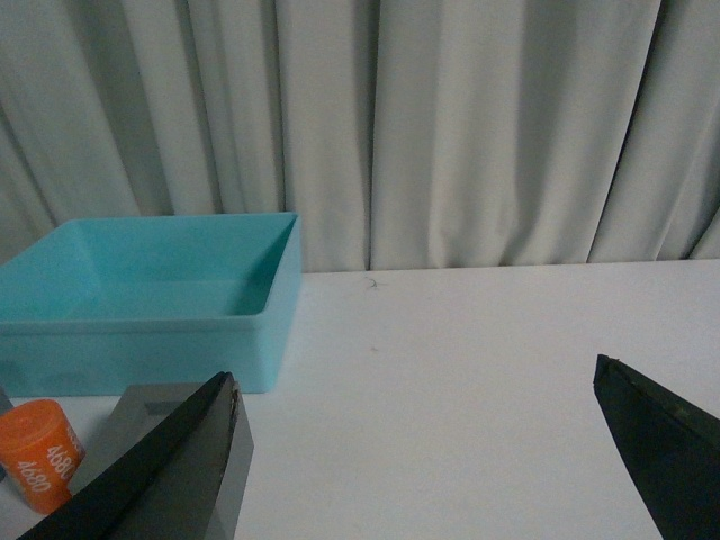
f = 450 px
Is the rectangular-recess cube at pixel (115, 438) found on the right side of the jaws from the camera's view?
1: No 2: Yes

1

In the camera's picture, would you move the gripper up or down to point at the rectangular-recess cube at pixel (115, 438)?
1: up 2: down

2

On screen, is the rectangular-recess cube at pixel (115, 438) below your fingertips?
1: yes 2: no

1

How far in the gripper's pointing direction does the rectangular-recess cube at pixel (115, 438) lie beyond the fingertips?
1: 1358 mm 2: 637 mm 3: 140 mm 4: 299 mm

3

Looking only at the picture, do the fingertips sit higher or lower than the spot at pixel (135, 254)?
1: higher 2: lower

2

